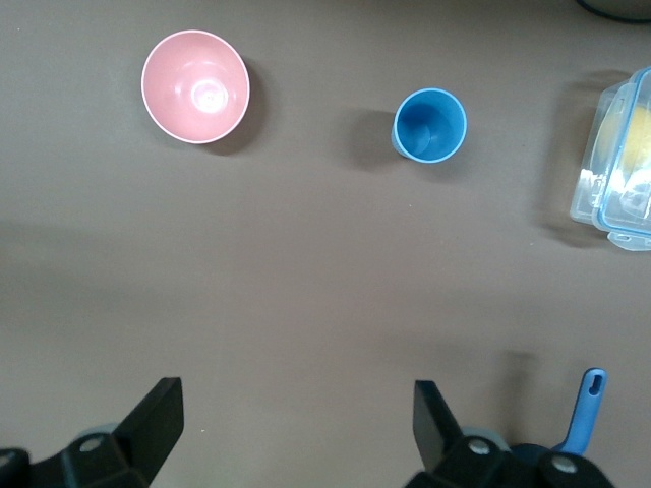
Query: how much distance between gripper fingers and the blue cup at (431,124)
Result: Around 44.9 centimetres.
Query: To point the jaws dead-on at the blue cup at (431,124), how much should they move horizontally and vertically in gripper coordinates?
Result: Right by 15.3 centimetres, then up by 17.8 centimetres.
